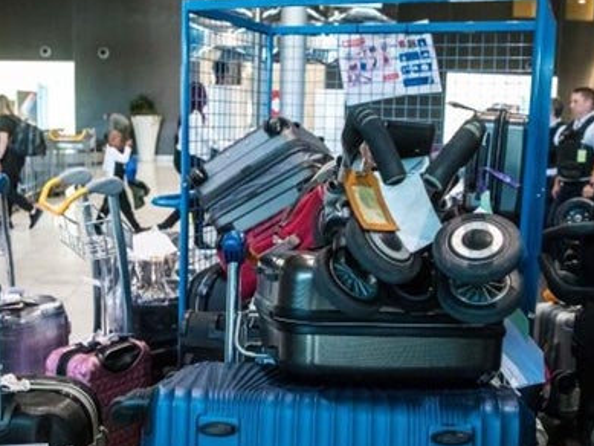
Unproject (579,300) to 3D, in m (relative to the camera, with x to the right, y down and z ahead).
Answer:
(0.84, 0.23, 2.24)

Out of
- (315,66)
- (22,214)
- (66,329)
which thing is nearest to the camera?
(66,329)

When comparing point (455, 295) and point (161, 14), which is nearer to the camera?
point (455, 295)

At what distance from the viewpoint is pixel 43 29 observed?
15615 millimetres

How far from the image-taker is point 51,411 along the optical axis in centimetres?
197

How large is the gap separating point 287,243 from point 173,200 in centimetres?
132

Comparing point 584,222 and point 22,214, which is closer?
point 584,222

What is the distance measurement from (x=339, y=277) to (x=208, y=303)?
1508mm

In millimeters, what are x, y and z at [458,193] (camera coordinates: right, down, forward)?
(542, -100, 2518)

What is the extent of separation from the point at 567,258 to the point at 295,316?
144cm

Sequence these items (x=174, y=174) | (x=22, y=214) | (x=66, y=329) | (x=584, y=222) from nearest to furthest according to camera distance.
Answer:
(x=584, y=222)
(x=66, y=329)
(x=22, y=214)
(x=174, y=174)

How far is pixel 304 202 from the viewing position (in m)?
2.59

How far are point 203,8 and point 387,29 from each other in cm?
78

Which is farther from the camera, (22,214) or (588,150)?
(22,214)

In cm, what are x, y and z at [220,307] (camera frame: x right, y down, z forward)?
(-31, 34, 295)

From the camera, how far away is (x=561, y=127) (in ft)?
20.6

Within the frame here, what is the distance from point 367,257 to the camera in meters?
1.47

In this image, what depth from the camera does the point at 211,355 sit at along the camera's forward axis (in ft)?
8.93

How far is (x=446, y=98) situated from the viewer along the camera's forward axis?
188 inches

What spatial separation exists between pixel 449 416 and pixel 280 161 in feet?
4.84

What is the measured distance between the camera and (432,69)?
330 centimetres

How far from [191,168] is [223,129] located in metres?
1.03

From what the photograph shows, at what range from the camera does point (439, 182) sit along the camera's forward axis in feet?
5.43
